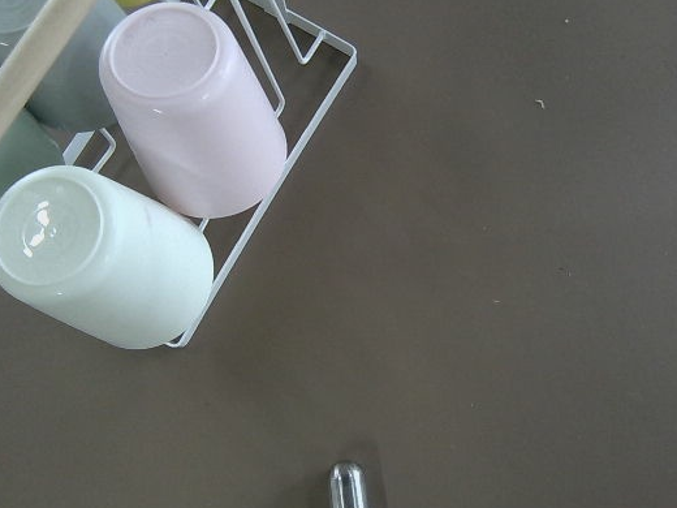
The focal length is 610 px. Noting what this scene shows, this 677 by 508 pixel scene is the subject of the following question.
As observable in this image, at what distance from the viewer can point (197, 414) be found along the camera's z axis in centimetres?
38.3

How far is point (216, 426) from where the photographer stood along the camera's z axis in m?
0.381

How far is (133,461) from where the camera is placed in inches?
14.96

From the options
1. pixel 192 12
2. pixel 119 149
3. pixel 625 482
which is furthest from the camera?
pixel 119 149

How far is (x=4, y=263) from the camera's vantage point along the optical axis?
235 millimetres

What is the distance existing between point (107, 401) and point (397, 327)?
0.189 m

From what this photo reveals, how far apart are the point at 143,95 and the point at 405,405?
239 mm

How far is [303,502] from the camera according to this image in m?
0.372

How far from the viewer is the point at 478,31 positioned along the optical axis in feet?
1.369

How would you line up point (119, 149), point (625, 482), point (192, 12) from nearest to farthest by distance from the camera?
point (192, 12), point (625, 482), point (119, 149)

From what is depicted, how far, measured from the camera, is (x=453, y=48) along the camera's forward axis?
416mm

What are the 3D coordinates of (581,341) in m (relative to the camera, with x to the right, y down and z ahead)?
(0.156, 0.056, 0.381)

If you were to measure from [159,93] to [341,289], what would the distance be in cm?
18.7

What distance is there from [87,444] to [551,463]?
0.290 m

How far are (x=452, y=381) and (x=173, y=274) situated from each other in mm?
194

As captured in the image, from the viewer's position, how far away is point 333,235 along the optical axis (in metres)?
0.398

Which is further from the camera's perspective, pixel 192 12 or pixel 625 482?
pixel 625 482

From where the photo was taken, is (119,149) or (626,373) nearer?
(626,373)

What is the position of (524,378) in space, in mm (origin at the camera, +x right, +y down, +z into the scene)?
(118, 79, 378)

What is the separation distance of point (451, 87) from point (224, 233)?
7.14 inches

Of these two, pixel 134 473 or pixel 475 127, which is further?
pixel 475 127

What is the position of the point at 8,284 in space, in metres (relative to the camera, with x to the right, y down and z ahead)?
(-0.125, 0.012, 0.235)

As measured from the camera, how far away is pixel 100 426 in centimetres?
38.4
